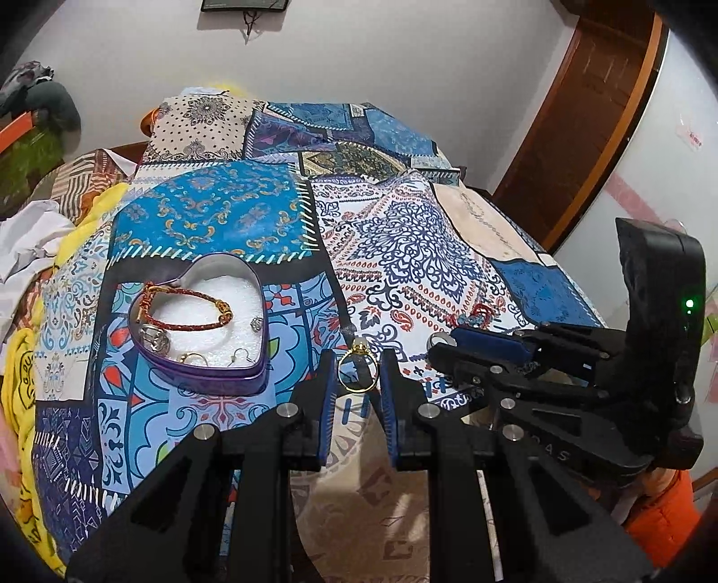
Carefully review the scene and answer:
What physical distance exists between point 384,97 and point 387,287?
5.107 feet

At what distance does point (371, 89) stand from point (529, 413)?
1.631 metres

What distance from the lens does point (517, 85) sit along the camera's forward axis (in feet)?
4.391

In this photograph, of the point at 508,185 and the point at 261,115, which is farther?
the point at 508,185

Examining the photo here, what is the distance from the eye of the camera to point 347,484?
106mm

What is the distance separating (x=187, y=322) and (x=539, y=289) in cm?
33.7

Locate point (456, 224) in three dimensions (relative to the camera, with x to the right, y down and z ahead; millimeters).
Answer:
(122, -82, 326)

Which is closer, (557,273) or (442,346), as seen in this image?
(442,346)

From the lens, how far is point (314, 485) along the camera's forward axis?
11.0 cm

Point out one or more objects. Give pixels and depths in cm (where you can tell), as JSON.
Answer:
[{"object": "wooden door", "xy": [596, 111]}, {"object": "purple heart-shaped tin", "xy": [202, 322]}, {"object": "pale stone", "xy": [355, 372], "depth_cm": 15.0}, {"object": "red braided bracelet", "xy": [189, 305]}]

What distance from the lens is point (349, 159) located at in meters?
0.454

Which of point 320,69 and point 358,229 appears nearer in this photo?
point 358,229

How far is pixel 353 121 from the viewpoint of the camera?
28.08 inches

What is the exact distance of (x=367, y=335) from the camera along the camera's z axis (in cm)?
17.3

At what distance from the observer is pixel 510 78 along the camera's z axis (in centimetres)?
128.8

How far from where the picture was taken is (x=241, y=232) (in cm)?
25.2

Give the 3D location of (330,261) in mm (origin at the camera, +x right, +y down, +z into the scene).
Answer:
(-26, -25, 244)

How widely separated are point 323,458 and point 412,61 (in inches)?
68.01
